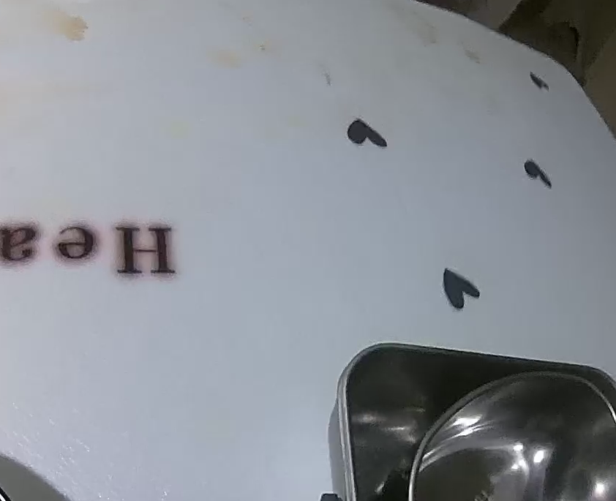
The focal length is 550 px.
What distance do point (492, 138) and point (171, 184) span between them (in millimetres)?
266

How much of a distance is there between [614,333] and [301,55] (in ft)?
0.950

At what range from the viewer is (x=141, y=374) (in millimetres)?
194

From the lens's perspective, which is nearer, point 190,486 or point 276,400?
point 190,486

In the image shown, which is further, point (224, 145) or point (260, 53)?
point (260, 53)

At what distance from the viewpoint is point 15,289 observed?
0.638 ft

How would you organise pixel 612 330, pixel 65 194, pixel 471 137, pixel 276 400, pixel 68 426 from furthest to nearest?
1. pixel 471 137
2. pixel 612 330
3. pixel 65 194
4. pixel 276 400
5. pixel 68 426

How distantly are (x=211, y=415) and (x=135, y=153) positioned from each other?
136 mm

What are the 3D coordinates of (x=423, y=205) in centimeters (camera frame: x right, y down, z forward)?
(6.7, -2.8, 32.0)

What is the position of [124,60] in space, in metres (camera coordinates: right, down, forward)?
(-0.108, -0.118, 0.301)

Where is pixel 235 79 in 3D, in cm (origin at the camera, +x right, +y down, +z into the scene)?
(-4.5, -10.7, 32.6)

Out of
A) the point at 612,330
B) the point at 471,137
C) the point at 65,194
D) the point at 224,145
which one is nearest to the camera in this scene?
the point at 65,194

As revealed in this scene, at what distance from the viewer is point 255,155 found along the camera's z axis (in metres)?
0.290

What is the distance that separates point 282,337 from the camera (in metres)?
0.226

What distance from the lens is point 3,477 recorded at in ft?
0.496

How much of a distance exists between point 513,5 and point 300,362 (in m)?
2.468

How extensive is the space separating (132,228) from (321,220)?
0.095 metres

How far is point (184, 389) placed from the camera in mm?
197

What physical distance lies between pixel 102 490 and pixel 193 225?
123mm

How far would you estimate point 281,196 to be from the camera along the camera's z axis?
0.912 ft

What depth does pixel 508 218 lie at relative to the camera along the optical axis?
1.157 ft

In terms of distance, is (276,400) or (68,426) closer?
(68,426)

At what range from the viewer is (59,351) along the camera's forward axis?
0.613 feet
